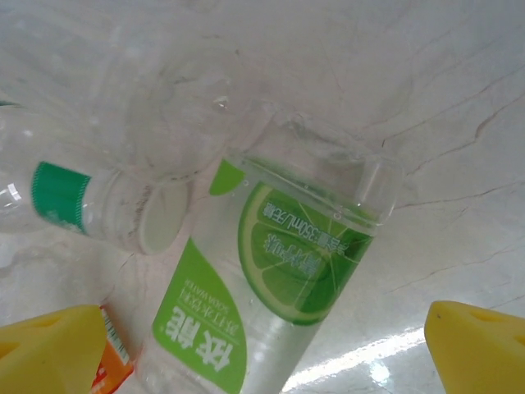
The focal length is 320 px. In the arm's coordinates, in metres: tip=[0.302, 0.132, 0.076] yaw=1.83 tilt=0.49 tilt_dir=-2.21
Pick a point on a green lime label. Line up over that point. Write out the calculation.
Green lime label: pixel (271, 287)
Where the gripper would land: (272, 308)
Gap right in the picture ≈ 0.000 m
Gap up in the picture ≈ 0.006 m
Picture right, in the arm's axes = (cos(yaw), sin(yaw)) = (cos(1.83), sin(1.83)) = (-0.256, 0.967)
Picture up, in the arm's axes = (-sin(yaw), cos(yaw)) = (-0.967, -0.256)
Move = gap right × picture right + gap up × picture up = 0.000 × (-0.256, 0.967) + 0.006 × (-0.967, -0.256) = (-0.006, -0.002) m
Target = tip + move = (0.302, 0.132) + (-0.006, -0.002) = (0.296, 0.130) m
Distance to move = √((-0.006)² + (-0.002)²) = 0.006 m
Already lined up (within 0.02 m)? 0.006 < 0.02, so yes
